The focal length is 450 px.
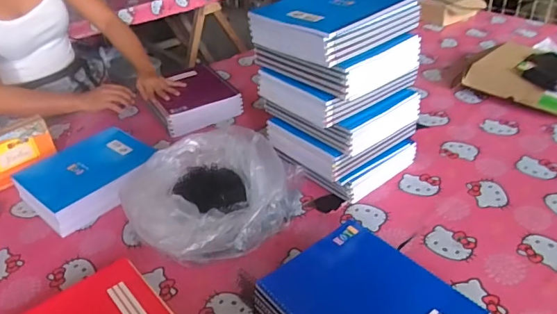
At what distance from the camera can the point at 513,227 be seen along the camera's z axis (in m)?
0.83

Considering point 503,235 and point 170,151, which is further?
point 170,151

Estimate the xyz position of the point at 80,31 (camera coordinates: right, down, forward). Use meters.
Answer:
(-1.014, -0.641, 2.294)

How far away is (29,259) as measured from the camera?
2.767 ft

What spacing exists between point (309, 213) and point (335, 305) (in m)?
0.27

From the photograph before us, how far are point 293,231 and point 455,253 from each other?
0.29 m

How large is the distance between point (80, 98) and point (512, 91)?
45.10 inches

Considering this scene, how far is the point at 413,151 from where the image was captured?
3.234 ft

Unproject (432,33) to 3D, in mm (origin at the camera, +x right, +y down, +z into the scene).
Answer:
(584, -468, 1703)

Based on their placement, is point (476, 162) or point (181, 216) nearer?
point (181, 216)

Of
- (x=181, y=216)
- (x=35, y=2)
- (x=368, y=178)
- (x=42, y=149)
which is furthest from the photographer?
(x=35, y=2)

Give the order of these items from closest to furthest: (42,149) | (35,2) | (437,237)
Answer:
(437,237)
(42,149)
(35,2)

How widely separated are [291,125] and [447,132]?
42.7 centimetres

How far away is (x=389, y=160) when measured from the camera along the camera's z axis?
3.125 feet

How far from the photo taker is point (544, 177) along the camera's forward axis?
94.0 centimetres

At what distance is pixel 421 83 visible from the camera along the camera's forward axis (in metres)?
1.37

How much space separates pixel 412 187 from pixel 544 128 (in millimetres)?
429

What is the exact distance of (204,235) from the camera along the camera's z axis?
72.6 centimetres

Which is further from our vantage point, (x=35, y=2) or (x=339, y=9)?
(x=35, y=2)

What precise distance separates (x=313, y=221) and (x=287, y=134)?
0.674 feet

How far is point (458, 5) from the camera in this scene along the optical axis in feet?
5.74

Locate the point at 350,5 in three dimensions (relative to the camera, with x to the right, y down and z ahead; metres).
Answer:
(0.138, -0.290, 0.863)

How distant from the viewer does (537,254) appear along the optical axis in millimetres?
771
